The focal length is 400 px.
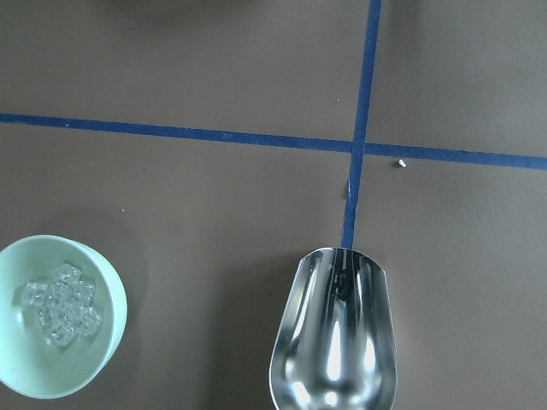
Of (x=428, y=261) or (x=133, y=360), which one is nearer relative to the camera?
(x=428, y=261)

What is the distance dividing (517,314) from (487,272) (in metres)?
0.040

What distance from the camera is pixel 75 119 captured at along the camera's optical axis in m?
0.393

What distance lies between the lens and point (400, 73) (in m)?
0.342

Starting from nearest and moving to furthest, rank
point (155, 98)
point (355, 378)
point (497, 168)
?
point (355, 378)
point (497, 168)
point (155, 98)

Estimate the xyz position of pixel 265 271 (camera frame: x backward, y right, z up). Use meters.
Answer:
(-0.353, -0.008, -0.060)

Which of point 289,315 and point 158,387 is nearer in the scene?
point 289,315

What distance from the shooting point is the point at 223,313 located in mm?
358

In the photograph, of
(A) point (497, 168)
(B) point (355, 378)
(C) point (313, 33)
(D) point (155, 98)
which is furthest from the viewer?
(D) point (155, 98)

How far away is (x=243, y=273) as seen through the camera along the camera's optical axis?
357mm

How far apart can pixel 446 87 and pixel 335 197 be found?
132mm

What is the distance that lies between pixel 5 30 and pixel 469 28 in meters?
0.456

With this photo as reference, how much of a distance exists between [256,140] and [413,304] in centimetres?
19.6

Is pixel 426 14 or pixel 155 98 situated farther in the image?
pixel 155 98

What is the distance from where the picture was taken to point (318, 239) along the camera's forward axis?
347 millimetres

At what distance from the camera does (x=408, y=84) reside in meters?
0.340

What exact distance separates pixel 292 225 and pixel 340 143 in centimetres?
8.4

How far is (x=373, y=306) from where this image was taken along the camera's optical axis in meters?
0.316

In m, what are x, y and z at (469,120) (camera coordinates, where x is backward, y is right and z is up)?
(-0.330, 0.163, 0.069)

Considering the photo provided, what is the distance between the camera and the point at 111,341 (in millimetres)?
322

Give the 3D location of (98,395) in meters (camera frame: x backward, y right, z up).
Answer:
(-0.374, -0.167, -0.183)

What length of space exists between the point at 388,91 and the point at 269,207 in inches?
5.70

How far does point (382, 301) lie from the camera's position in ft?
1.040
